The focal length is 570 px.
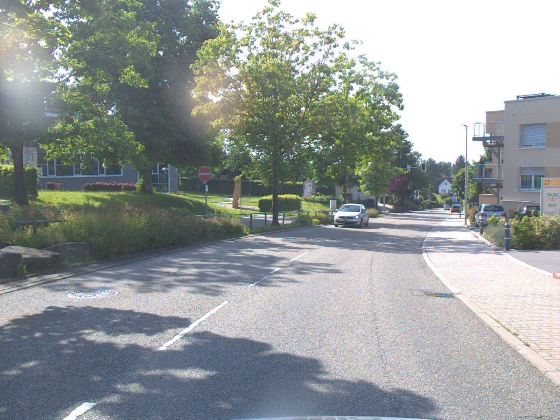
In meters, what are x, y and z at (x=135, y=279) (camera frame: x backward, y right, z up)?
(-11.10, -2.78, -1.28)

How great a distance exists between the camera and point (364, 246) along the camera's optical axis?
20.4 meters

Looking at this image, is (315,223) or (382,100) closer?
(315,223)

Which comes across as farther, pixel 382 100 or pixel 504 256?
pixel 382 100

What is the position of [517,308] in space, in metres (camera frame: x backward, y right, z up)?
(-8.36, 3.57, -1.41)

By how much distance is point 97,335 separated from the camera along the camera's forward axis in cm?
657

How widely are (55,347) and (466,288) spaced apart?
7.29 metres

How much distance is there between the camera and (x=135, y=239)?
1503 centimetres

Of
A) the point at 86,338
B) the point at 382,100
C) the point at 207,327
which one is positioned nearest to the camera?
the point at 86,338

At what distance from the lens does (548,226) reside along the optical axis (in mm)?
19646

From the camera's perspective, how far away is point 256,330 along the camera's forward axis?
6.93 meters

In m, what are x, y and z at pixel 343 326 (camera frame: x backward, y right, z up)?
(-7.23, 0.81, -1.42)

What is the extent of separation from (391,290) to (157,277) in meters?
4.64

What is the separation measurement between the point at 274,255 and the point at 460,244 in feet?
29.4

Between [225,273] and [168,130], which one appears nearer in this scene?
[225,273]

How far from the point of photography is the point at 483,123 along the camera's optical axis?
42565 millimetres

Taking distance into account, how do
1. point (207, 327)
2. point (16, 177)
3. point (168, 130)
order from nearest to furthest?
1. point (207, 327)
2. point (16, 177)
3. point (168, 130)

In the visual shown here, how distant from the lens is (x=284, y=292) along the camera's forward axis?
32.2 ft

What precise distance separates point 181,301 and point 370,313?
2.92m

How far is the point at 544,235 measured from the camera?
19.5m

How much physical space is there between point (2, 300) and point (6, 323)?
60.7 inches

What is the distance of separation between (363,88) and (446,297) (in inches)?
1671

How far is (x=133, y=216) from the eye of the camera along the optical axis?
16.2 meters
